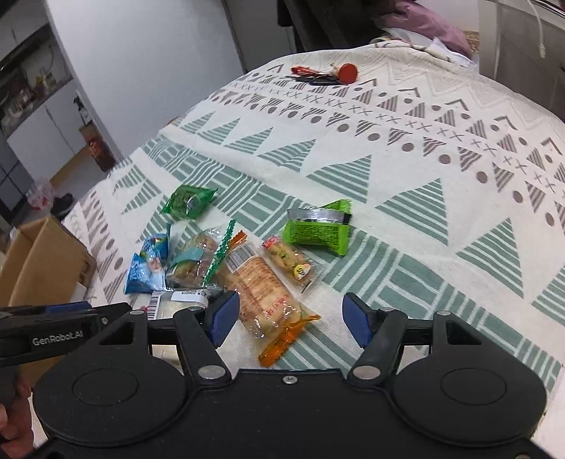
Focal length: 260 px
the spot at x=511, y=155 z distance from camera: 229 mm
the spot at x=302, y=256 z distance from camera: 199 mm
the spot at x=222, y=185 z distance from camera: 315 mm
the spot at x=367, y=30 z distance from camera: 583 mm
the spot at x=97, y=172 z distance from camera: 1522 mm
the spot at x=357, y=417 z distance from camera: 42 mm
